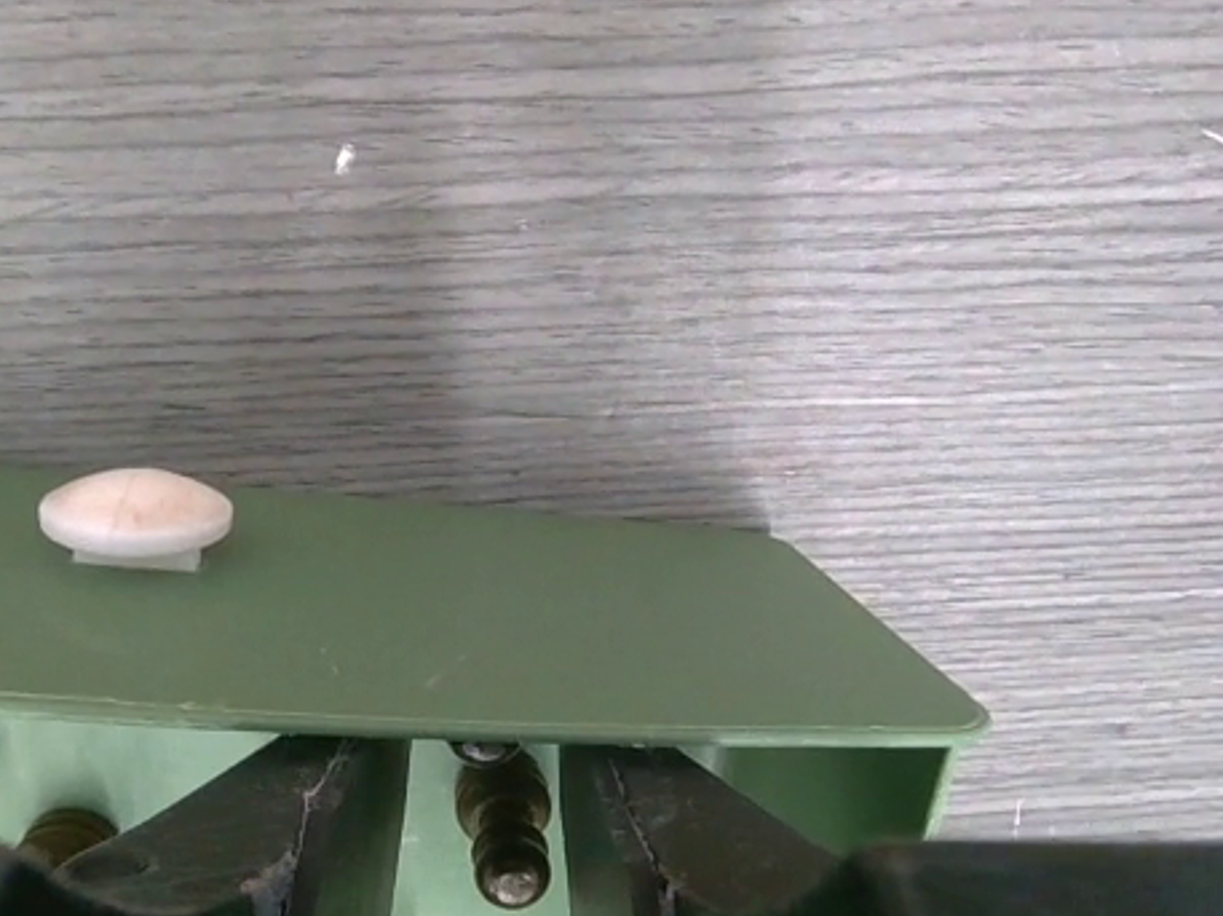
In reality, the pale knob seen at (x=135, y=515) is 11 mm wide.
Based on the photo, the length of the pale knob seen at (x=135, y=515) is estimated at 21 mm.
